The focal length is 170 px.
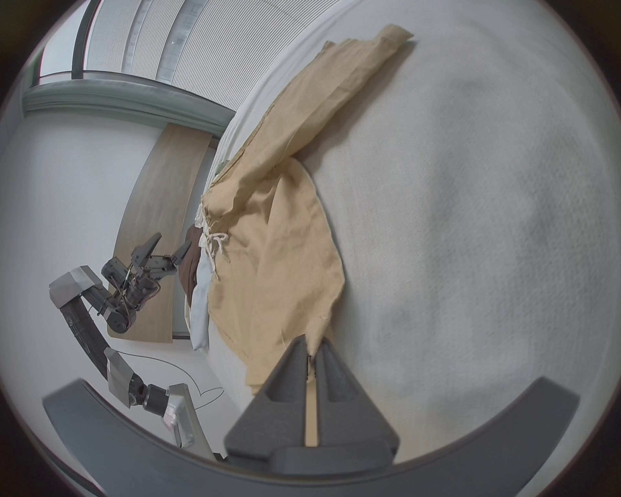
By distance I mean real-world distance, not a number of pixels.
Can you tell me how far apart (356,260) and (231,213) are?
0.766 feet

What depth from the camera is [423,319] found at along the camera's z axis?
0.215ft

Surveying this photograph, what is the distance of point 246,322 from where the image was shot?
0.210m

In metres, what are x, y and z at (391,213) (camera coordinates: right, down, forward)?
(0.045, -0.020, 0.086)

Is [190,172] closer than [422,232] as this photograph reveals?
No

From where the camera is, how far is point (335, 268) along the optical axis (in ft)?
0.349

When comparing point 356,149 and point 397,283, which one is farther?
point 356,149

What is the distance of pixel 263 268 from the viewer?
0.143m

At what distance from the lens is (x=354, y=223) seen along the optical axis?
4.15 inches

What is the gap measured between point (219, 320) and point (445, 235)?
1.123 ft

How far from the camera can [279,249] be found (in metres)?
0.135

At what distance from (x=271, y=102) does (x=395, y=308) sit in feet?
1.512

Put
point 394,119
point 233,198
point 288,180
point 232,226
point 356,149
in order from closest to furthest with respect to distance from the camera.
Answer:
1. point 394,119
2. point 356,149
3. point 288,180
4. point 233,198
5. point 232,226

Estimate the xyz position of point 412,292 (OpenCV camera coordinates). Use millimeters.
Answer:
(50, 21, 72)

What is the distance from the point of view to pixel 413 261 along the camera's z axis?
74 millimetres

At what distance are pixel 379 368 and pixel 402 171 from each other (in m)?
0.111

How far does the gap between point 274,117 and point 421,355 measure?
37.8 cm

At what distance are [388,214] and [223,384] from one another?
0.432m

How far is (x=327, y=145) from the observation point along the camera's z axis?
0.137 m

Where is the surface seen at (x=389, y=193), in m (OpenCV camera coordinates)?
(0.046, -0.032, 0.089)

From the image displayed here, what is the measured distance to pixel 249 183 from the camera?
0.196m

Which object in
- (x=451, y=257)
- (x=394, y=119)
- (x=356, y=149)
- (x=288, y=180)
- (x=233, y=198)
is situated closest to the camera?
(x=451, y=257)

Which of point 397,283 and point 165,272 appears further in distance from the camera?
point 165,272
